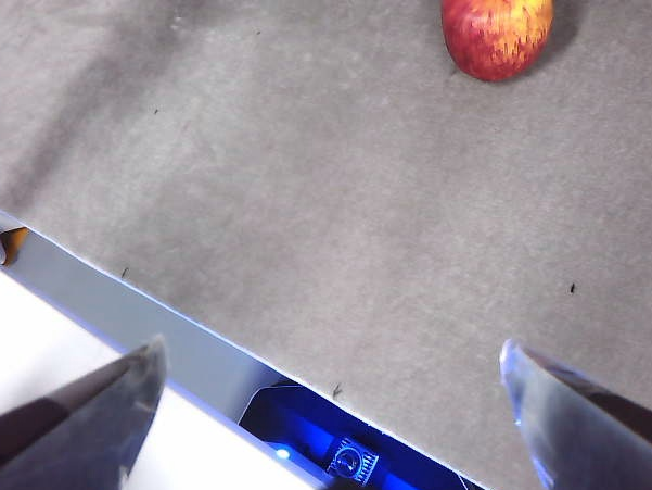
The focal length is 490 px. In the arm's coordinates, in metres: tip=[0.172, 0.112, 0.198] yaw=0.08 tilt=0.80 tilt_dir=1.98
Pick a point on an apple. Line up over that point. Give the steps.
Apple: pixel (498, 36)
Where the gripper would land: (431, 410)
Offset right in the picture ≈ 0.063 m
Offset up in the picture ≈ 0.219 m
Picture right, in the arm's axes = (cos(yaw), sin(yaw)) = (cos(0.08), sin(0.08)) = (0.997, 0.080)
Picture up, in the arm's axes = (-sin(yaw), cos(yaw)) = (-0.080, 0.997)
Move = offset right × picture right + offset up × picture up = 0.063 × (0.997, 0.080) + 0.219 × (-0.080, 0.997) = (0.045, 0.223) m
Target = tip + move = (0.172, 0.112) + (0.045, 0.223) = (0.217, 0.335) m
Distance to move = √(0.045² + 0.223²) = 0.227 m
Lined up before the move (within 0.02 m)? 0.227 ≥ 0.02, so no
